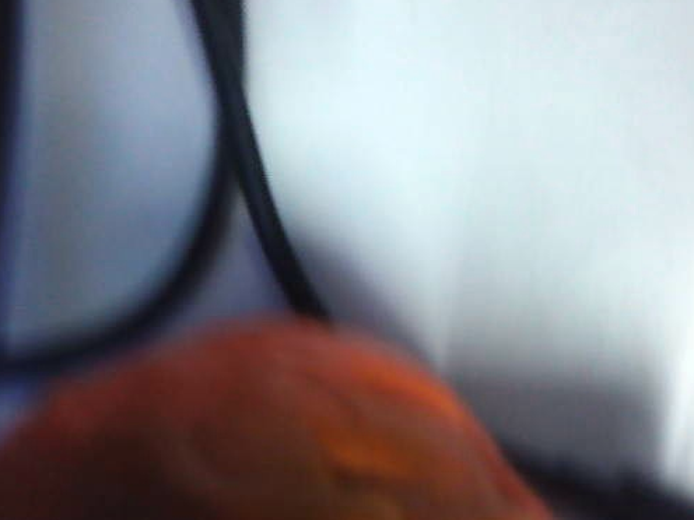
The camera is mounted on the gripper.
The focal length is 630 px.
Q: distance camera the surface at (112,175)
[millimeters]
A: 106
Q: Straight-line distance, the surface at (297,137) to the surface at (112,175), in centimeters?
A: 3.2
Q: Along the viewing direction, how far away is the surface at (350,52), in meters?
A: 0.099
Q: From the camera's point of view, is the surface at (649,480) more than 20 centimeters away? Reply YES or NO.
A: NO.
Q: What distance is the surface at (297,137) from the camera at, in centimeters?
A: 10.2
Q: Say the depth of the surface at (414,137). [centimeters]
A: 10.0
